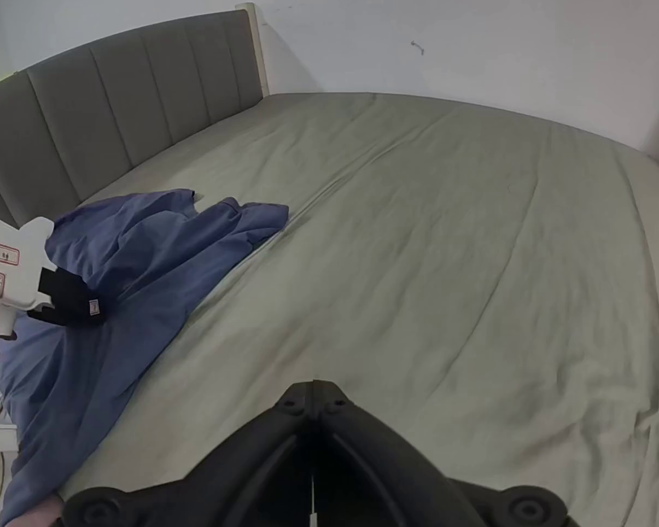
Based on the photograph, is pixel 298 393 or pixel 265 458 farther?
pixel 298 393

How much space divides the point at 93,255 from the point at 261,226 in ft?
0.901

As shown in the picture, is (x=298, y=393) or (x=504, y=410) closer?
(x=298, y=393)

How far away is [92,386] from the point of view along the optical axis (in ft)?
0.751

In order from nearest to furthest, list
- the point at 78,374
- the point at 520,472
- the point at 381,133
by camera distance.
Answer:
1. the point at 520,472
2. the point at 78,374
3. the point at 381,133

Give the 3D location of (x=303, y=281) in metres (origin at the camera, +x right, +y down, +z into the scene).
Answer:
(-0.026, 0.019, 0.320)

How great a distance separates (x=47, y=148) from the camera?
0.442 meters

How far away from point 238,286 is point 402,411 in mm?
206

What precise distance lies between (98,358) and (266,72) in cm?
115.5

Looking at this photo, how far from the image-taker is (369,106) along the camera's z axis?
2.614 ft

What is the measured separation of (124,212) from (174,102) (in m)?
0.446

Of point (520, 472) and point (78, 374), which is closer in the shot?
point (520, 472)

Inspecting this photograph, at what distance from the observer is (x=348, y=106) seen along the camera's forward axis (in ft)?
2.656

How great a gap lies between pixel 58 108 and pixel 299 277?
0.651 meters

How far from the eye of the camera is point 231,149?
63.2cm

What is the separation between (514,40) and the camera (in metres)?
0.642

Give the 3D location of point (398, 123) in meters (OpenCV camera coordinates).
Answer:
(0.165, -0.327, 0.672)

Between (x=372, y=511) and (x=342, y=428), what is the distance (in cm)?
2.5

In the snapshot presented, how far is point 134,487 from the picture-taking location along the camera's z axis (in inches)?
6.49

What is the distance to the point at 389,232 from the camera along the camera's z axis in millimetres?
370

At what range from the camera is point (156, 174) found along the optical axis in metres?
0.587

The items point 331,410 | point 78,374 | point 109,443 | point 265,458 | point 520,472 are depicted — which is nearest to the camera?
point 265,458

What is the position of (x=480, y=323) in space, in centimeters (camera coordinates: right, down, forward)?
(14.1, 5.6, 26.5)
